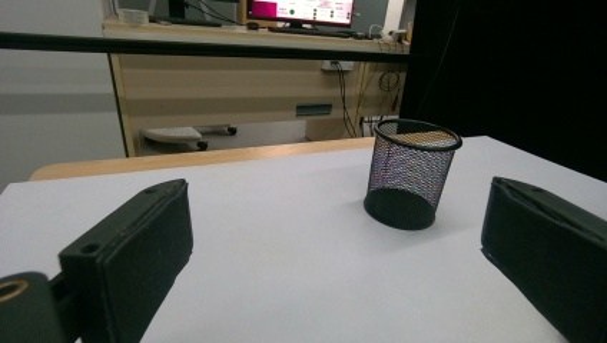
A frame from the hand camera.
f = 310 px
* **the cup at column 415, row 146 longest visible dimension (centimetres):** 12.4
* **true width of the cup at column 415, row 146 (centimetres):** 7.5
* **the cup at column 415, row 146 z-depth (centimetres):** 29.3
